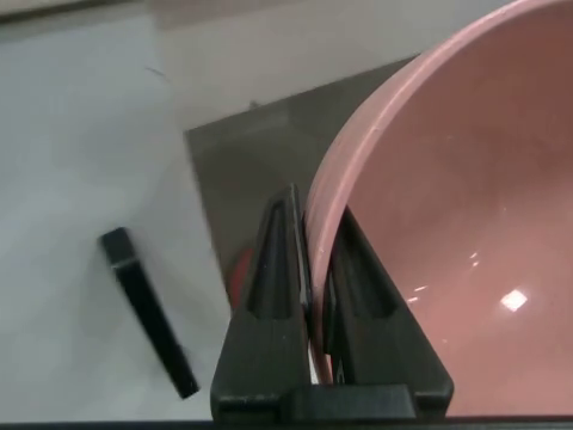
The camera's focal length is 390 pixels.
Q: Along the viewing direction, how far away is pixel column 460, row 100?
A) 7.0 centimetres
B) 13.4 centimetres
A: B
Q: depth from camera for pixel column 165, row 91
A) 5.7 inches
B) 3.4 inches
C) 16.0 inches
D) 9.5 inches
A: A
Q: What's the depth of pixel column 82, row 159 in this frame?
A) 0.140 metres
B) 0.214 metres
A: A
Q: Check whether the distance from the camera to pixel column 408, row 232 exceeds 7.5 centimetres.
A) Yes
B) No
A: A
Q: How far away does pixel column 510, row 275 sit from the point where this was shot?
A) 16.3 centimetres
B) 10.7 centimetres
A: A
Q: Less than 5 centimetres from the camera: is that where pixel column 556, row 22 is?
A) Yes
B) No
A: B
